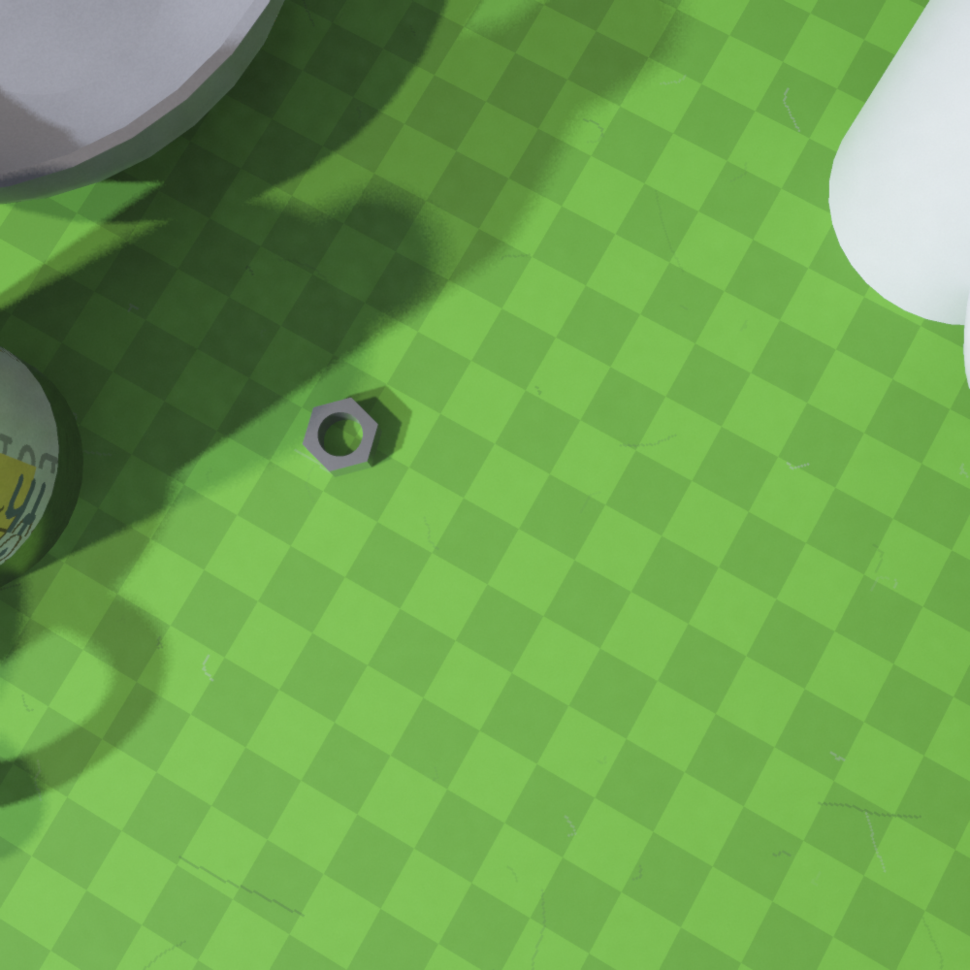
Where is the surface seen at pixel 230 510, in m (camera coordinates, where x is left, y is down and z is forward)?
(0.062, 0.006, 0.267)

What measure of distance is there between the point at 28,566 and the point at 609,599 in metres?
0.140

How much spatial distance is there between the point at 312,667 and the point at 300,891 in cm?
5.1

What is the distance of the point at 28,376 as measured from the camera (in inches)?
9.95

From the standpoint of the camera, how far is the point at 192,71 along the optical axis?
0.274 m

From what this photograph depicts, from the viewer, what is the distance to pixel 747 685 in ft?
0.845

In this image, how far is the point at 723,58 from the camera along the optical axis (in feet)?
0.925

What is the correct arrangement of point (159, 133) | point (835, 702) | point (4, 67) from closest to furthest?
point (159, 133)
point (835, 702)
point (4, 67)

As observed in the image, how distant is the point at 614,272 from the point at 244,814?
15.8 centimetres

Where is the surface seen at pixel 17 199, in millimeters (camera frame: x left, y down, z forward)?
(101, -62, 239)

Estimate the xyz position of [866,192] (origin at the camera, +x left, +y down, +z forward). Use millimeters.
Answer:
(-86, -66, 250)

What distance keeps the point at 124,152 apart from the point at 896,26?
0.635 feet

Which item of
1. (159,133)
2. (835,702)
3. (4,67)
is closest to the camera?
(159,133)

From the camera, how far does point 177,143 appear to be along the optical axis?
283 mm

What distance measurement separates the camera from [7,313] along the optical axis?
0.277 meters

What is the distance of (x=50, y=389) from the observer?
10.45 inches

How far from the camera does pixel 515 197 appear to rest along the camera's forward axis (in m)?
0.278

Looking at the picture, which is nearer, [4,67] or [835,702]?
[835,702]

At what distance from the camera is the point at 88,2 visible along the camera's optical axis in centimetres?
28.5

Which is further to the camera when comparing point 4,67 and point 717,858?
point 4,67

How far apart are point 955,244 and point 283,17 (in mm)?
176

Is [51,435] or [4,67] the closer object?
[51,435]

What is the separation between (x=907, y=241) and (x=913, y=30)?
0.044 metres
